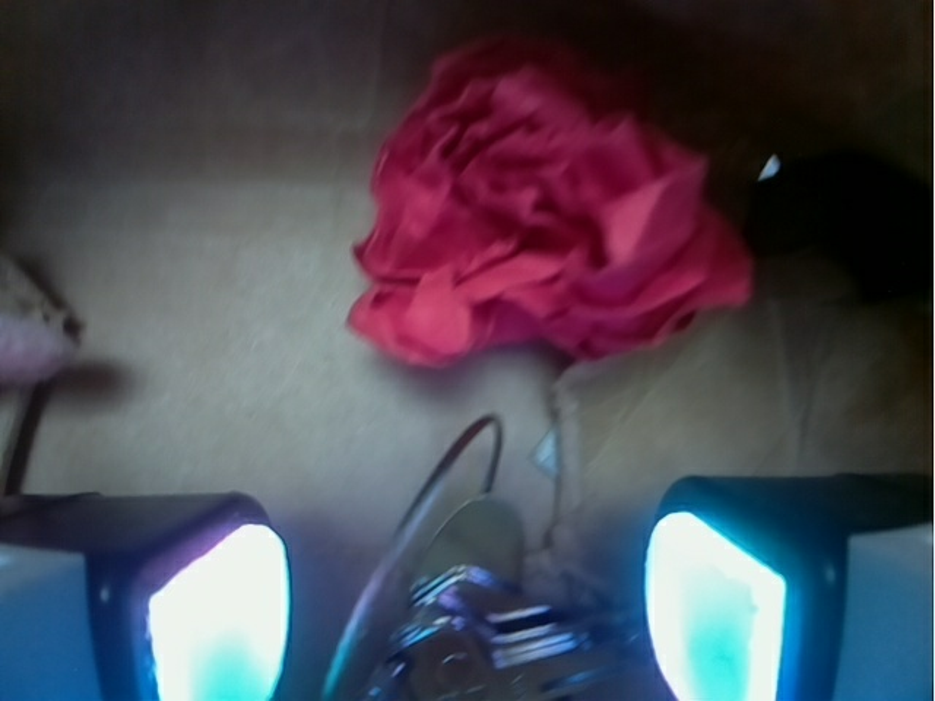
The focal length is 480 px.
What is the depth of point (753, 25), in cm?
5.2
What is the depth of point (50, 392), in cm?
8.2
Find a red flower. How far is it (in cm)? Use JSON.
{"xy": [541, 215], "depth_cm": 6.6}
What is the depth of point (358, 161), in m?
0.094
